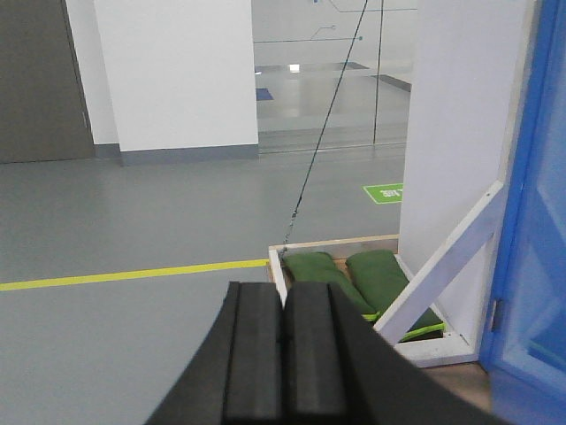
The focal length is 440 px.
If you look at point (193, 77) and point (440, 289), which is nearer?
point (440, 289)

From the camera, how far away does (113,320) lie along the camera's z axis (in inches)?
61.87

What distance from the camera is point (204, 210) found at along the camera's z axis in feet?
7.87

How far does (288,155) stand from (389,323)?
6.983 feet

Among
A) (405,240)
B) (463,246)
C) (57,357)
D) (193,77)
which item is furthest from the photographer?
(193,77)

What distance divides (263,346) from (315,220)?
2.19m

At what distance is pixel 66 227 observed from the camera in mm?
2271

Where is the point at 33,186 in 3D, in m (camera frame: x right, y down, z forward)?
(-1.597, -0.076, 2.817)

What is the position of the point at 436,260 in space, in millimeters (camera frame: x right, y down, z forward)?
(404, 164, 1154)

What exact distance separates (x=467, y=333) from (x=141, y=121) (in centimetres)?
246.5

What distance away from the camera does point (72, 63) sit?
305.1cm

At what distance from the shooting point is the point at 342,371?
90mm

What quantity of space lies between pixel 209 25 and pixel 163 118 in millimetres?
692

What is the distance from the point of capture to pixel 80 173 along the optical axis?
3.01 m

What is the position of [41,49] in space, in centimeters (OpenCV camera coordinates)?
(-163.9, -101.3, 298.6)

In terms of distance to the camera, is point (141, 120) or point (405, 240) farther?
point (141, 120)

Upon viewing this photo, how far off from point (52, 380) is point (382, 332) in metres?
0.99

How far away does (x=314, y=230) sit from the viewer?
7.108 feet

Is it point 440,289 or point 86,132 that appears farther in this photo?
point 86,132

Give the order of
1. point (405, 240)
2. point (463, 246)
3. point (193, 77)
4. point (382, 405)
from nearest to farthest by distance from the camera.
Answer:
point (382, 405) < point (463, 246) < point (405, 240) < point (193, 77)

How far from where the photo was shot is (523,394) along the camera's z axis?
1156 mm

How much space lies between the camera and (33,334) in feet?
4.97

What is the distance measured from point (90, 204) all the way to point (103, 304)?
3.428ft
